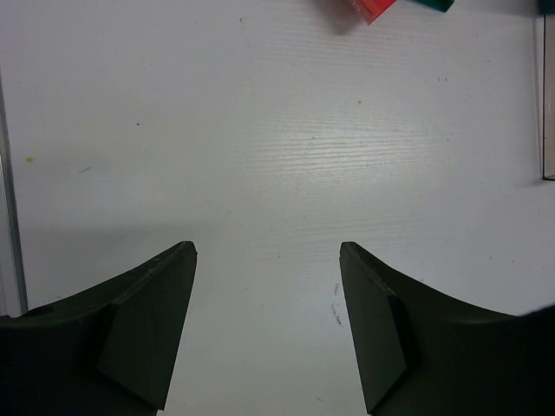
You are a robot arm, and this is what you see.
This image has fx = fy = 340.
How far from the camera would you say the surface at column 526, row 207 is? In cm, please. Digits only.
36.3
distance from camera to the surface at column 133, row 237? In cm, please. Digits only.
27.7
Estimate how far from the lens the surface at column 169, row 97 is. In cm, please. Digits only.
27.1
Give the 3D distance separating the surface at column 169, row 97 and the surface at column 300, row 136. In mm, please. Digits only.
113
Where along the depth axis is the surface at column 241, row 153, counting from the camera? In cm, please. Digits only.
28.8
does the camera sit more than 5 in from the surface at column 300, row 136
Yes.
